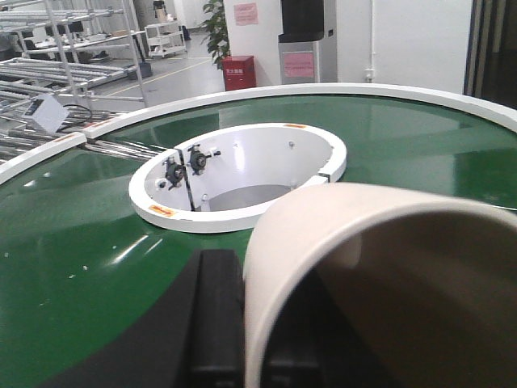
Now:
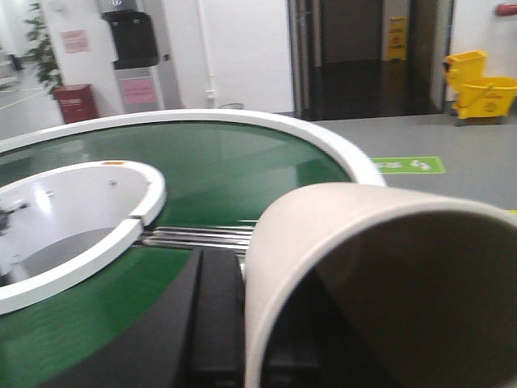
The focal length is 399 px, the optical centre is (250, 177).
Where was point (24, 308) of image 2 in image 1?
[234, 233]
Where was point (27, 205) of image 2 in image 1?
[219, 153]
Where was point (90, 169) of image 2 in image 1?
[274, 129]
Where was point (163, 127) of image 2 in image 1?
[336, 98]
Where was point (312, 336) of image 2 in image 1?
on the gripper
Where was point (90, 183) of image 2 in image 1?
[271, 142]
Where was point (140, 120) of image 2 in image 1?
[313, 90]
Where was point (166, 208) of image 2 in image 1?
[346, 174]
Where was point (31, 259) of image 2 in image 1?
[215, 199]
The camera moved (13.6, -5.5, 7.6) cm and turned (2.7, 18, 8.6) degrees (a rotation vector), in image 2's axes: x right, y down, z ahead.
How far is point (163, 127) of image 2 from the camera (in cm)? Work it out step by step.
In image 1: (336, 98)
Lens distortion: small
Without the rotation = (336, 98) rotated by (-2.7, -18, -8.6) degrees = (198, 116)
Disparity in x = 198 - 163 = 35 px
Pixels from centre = 198 - 250 = -52 px
Depth = (focal length * move right - pixels from centre * move ahead) / disparity = (399 * 13.6 - (-52) * 7.6) / 35 = (5426.4 - (-395.2)) / 35 = 5821.6 / 35 = 166.3 cm
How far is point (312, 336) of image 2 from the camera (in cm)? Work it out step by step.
In image 1: it moves with the camera, so can't triangulate
Depth by eye ≈ 8.0 cm
